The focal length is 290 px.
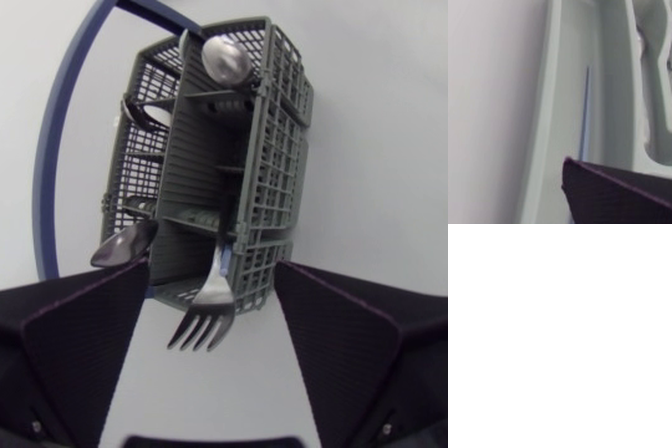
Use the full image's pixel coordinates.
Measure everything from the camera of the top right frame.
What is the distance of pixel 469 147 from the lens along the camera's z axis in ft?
0.74

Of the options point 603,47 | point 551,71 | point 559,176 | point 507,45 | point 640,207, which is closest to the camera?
point 640,207

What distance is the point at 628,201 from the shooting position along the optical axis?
7.2 cm

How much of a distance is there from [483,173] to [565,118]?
0.09 m

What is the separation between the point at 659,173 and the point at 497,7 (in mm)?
233

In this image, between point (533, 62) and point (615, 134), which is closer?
point (615, 134)

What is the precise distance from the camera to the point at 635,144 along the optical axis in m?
0.23

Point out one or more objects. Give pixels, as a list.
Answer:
- drawer organizer [553,93]

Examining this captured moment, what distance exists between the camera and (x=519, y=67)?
276mm

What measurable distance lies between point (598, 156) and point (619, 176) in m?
0.18

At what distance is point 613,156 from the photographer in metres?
0.25

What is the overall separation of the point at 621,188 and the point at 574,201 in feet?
0.11

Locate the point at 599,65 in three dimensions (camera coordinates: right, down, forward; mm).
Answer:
(43, -50, 313)

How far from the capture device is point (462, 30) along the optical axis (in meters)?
0.27

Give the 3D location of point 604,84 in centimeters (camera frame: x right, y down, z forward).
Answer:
(4.6, -2.8, 29.9)

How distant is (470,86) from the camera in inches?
9.71

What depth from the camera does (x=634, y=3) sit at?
355 millimetres

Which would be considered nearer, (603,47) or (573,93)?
(573,93)
